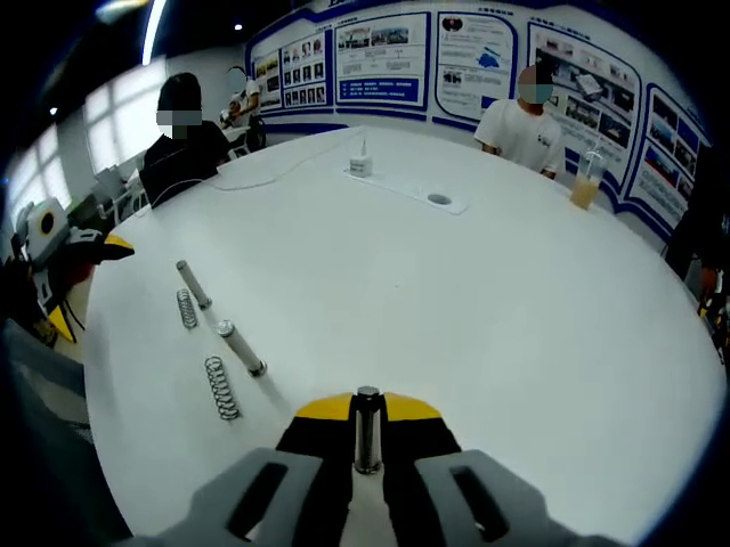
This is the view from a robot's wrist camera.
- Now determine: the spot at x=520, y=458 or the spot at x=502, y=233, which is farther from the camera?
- the spot at x=502, y=233
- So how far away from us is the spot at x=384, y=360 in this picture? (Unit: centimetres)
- 17.7 centimetres
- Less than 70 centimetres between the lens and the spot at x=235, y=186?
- yes
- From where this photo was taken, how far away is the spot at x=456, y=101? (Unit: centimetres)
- 148.6 centimetres
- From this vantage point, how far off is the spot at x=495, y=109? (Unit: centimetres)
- 90.2 centimetres
